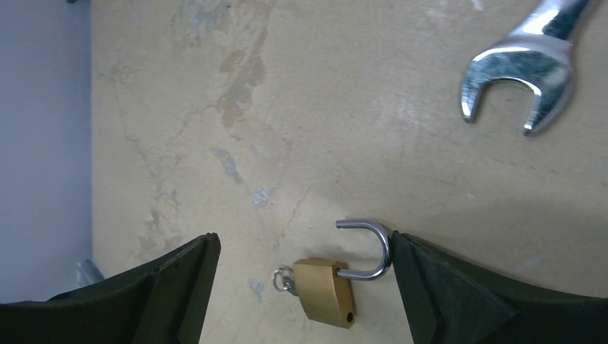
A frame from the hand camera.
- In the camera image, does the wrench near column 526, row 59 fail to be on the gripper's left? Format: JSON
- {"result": "yes"}
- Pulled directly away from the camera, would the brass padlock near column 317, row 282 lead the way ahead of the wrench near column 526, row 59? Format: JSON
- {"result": "yes"}
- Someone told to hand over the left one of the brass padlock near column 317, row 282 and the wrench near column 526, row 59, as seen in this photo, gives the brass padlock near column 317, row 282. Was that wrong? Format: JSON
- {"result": "no"}
